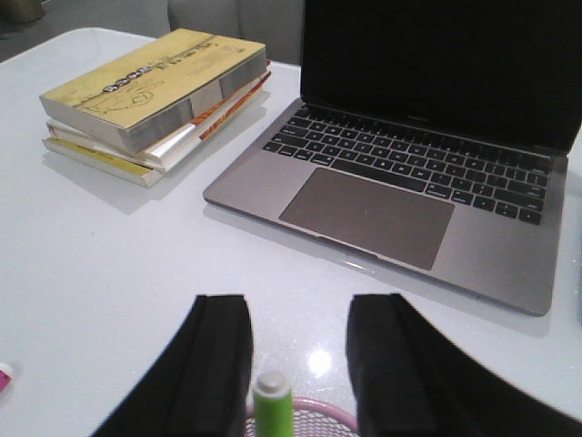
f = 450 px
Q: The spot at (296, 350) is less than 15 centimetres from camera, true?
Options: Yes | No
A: No
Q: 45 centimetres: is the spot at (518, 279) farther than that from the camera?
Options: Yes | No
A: No
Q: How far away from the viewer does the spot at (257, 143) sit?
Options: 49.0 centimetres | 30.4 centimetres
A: 49.0 centimetres
